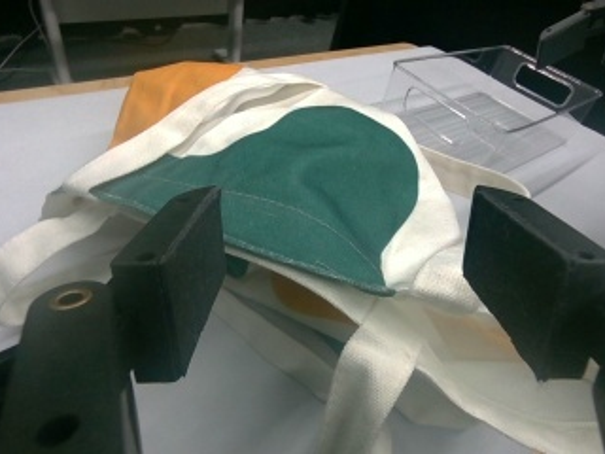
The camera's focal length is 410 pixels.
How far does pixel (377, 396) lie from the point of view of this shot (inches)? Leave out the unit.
5.1
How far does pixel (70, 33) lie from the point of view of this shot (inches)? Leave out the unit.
73.4
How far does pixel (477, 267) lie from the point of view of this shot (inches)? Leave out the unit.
4.0
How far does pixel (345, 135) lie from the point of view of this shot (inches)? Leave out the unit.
9.3
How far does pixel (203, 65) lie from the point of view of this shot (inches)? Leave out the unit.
14.3
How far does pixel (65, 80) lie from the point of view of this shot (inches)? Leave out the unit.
63.3
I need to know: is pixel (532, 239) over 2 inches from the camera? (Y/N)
Y.
